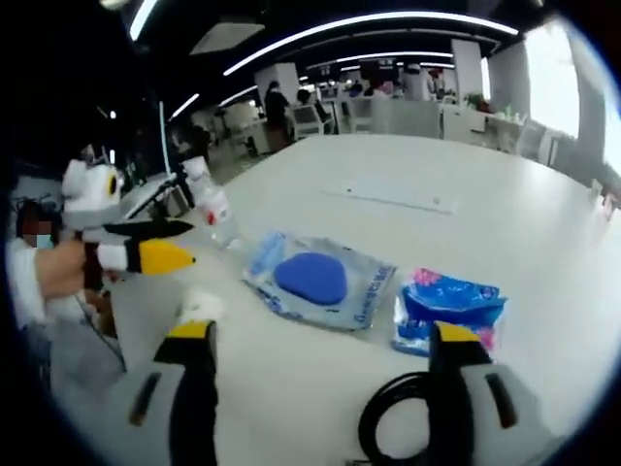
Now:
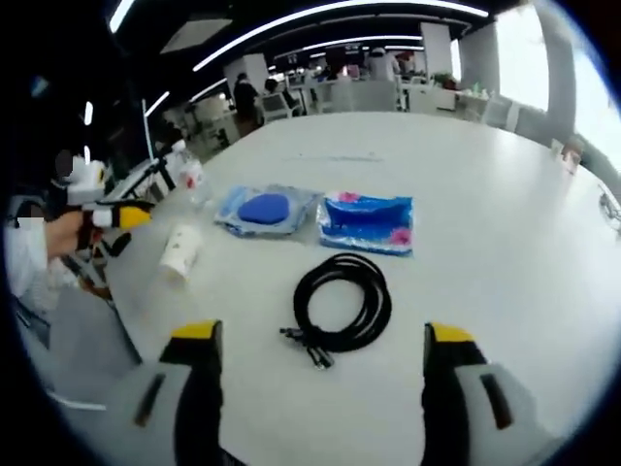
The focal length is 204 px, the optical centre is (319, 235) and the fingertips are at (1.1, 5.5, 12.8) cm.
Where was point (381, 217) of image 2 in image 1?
[468, 317]
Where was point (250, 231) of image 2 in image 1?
[295, 313]
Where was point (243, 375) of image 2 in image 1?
out of view
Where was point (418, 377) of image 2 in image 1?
out of view
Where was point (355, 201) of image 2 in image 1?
[434, 284]
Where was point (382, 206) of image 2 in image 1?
[473, 304]
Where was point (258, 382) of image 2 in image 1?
out of view
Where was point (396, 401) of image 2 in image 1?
out of view
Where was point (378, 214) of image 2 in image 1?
[467, 313]
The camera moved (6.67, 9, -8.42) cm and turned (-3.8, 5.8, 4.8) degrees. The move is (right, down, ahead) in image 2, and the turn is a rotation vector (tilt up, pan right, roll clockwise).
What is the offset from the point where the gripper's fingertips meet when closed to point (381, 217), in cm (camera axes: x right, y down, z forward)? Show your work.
In image 1: (468, 317)
Lens distortion: too large to triangulate
Depth by eye: about 27.1 cm
Right of the camera: about 8.6 cm
Down from the camera: about -2.5 cm
Offset = (right, down, depth) - fingertips = (8.6, -2.5, 27.1) - (1.1, 5.5, 12.8) = (7.5, -8.0, 14.3) cm
If I closed now, would that point be between the fingertips? no
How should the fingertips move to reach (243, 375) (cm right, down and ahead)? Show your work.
In image 1: out of view, so can't triangulate
Depth by eye: about 16.8 cm
Right of the camera: about -8.1 cm
Down from the camera: about 14.8 cm
Offset = (right, down, depth) - fingertips = (-8.1, 14.8, 16.8) - (1.1, 5.5, 12.8) = (-9.2, 9.3, 4.0) cm
If I closed now, would that point be between the fingertips? no
